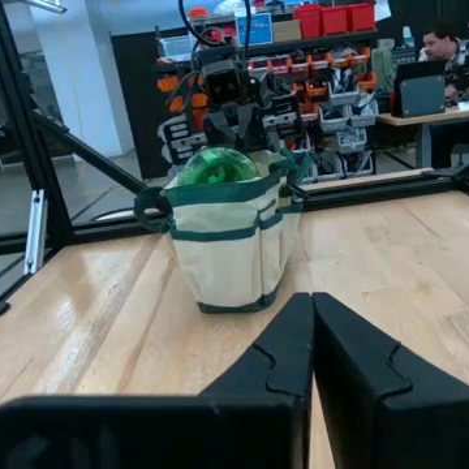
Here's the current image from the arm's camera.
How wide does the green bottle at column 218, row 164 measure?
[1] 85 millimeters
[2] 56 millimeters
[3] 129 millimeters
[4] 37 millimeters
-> 4
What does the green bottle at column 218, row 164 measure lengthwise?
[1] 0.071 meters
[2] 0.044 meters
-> 1
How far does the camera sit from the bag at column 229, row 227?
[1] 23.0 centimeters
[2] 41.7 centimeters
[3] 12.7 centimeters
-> 2
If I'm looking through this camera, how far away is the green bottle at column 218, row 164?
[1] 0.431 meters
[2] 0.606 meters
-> 1
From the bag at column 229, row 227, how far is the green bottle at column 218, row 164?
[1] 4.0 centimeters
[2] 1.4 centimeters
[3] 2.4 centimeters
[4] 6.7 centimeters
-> 4
